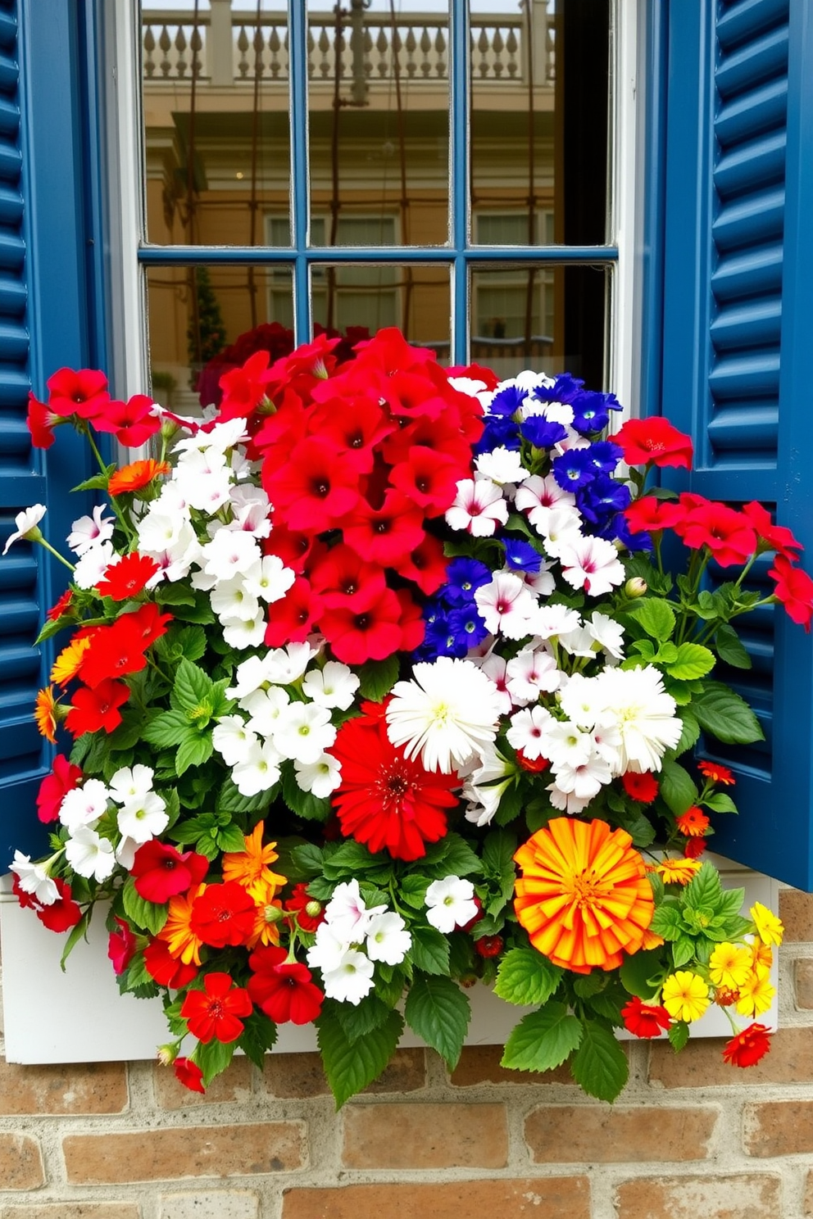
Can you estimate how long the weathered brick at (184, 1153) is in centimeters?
20.1 centimeters
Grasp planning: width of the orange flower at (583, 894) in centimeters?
11.3 centimeters
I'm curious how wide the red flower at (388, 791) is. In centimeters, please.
10.8 centimeters
